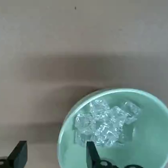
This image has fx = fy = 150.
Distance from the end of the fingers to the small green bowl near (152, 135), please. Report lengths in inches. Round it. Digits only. 4
